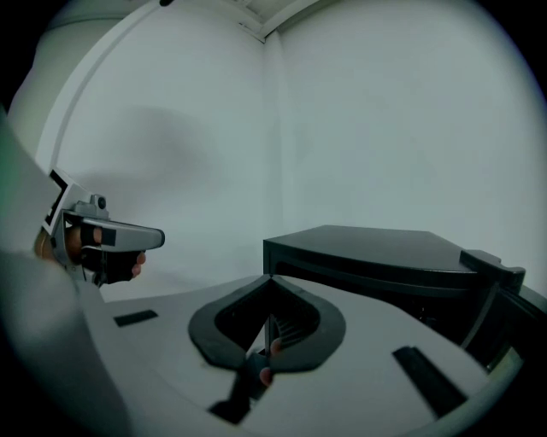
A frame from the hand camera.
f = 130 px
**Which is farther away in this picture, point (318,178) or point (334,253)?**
point (318,178)

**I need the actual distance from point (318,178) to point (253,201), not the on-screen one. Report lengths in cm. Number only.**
33.7

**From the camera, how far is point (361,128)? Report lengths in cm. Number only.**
38.6

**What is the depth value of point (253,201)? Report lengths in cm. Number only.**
65.7

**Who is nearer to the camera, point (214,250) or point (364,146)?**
point (364,146)

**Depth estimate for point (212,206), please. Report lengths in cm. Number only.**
50.9

